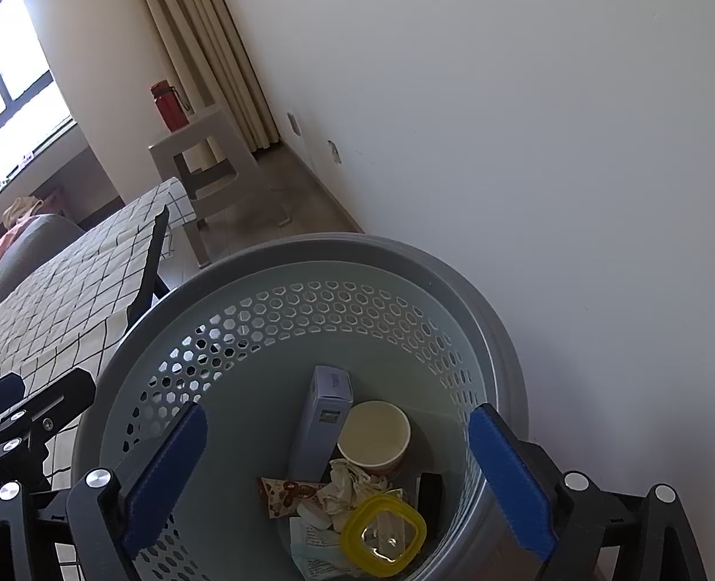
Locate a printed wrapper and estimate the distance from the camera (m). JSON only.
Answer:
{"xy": [282, 494], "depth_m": 0.318}

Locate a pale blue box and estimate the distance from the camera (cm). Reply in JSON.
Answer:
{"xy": [323, 419], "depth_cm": 29.8}

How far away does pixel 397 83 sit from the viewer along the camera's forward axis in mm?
384

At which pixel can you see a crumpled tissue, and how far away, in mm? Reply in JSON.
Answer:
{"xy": [347, 486], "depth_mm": 298}

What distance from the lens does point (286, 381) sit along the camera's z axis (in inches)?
12.70

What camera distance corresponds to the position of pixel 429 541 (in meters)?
0.28

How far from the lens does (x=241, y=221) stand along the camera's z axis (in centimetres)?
132.4

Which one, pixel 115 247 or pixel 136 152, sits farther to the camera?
pixel 136 152

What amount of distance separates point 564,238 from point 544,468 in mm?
229

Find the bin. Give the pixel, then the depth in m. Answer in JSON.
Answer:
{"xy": [500, 327], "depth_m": 0.156}

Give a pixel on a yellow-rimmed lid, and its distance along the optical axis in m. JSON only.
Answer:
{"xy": [383, 535], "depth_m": 0.267}

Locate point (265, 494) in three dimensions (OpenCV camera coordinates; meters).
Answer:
(-0.095, 0.213, 0.320)

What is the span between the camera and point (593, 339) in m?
0.25

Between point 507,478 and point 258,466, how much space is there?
0.32 meters

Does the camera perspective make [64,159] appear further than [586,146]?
Yes

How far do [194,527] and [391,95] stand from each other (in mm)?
514

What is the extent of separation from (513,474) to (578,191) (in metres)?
0.21

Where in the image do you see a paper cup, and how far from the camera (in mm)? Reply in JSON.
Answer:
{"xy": [374, 435], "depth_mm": 314}

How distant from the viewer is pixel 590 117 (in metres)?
0.17

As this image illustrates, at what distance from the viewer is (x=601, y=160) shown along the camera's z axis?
17.7cm

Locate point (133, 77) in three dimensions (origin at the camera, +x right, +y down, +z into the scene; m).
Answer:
(-1.205, -1.200, 1.412)

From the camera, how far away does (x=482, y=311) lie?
164 millimetres

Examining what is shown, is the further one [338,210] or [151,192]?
[338,210]
